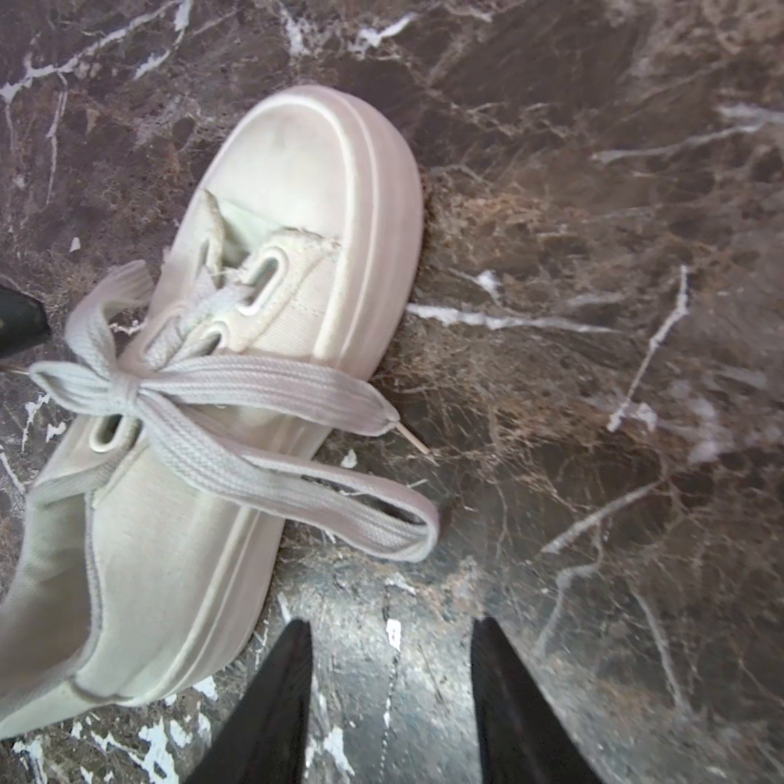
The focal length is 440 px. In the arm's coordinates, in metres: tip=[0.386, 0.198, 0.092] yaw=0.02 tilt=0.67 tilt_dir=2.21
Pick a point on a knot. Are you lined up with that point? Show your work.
Knot: pixel (124, 385)
Where the gripper would land if lowered straight down: (474, 548)
Error right in the picture ≈ -0.100 m
Error up in the picture ≈ 0.057 m
Picture right, in the arm's axes = (cos(yaw), sin(yaw)) = (cos(0.02), sin(0.02)) = (1.000, 0.020)
Picture up, in the arm's axes = (-sin(yaw), cos(yaw)) = (-0.020, 1.000)
Move = error right × picture right + error up × picture up = -0.100 × (1.000, 0.020) + 0.057 × (-0.020, 1.000) = (-0.101, 0.055) m
Goal = tip + move = (0.386, 0.198) + (-0.101, 0.055) = (0.285, 0.253) m
Distance to move = √((-0.101)² + 0.055²) = 0.115 m
Lined up (within 0.02 m)? 0.115 ≥ 0.02, so no
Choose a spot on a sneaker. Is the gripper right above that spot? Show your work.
Sneaker: pixel (180, 469)
Where the gripper would land if lowered straight down: (474, 548)
Error right in the picture ≈ -0.077 m
Error up in the picture ≈ 0.032 m
Picture right, in the arm's axes = (cos(yaw), sin(yaw)) = (cos(0.02), sin(0.02)) = (1.000, 0.020)
Picture up, in the arm's axes = (-sin(yaw), cos(yaw)) = (-0.020, 1.000)
Move = error right × picture right + error up × picture up = -0.077 × (1.000, 0.020) + 0.032 × (-0.020, 1.000) = (-0.078, 0.030) m
Goal = tip + move = (0.386, 0.198) + (-0.078, 0.030) = (0.308, 0.228) m
Distance to move = √((-0.078)² + 0.030²) = 0.084 m
Lined up (within 0.02 m)? 0.084 ≥ 0.02, so no
